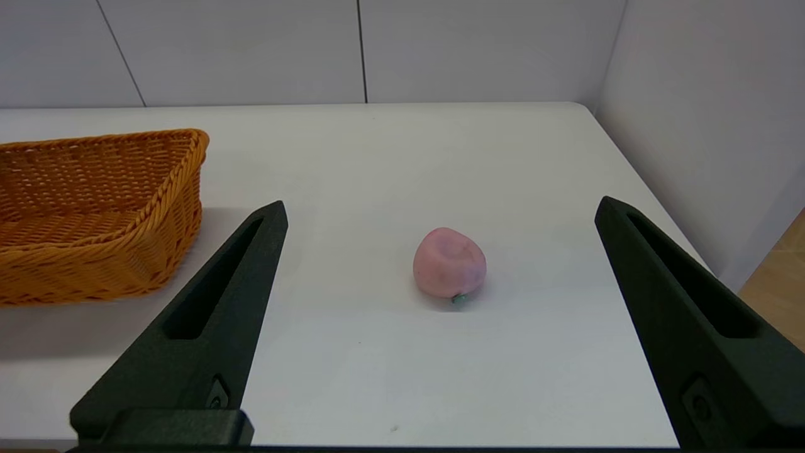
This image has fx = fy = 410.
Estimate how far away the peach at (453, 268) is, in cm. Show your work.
Real span: about 5.8 cm
Edges: (417, 250), (482, 282)
Apparent span = sqrt((482 - 417)^2 + (282 - 250)^2) = 72 px
Depth = focal length * real span / apparent span = 410 * 5.8 / 72 = 33.0 cm
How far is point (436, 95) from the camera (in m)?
0.686
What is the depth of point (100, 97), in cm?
70.7
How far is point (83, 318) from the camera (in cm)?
34.1
